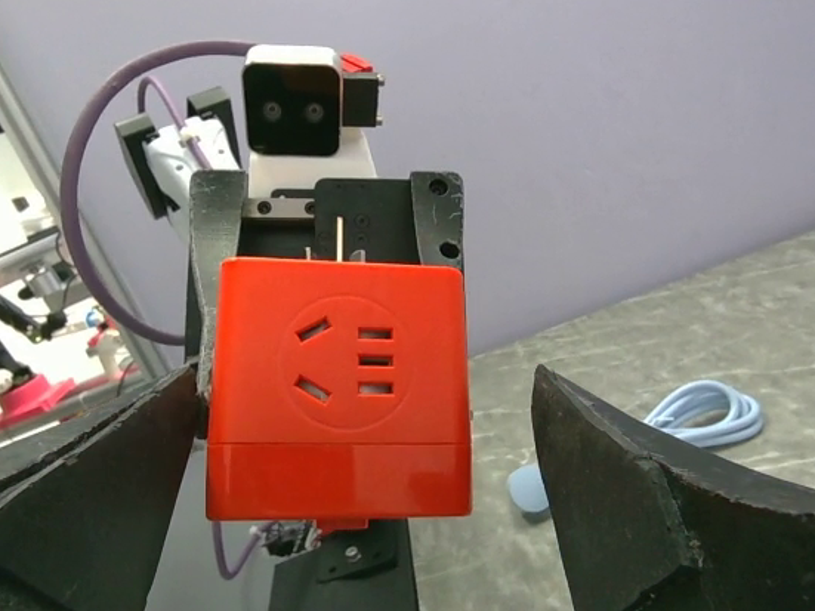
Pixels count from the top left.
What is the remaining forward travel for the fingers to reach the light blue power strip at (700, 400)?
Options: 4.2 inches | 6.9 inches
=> 6.9 inches
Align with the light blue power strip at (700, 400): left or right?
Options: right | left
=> right
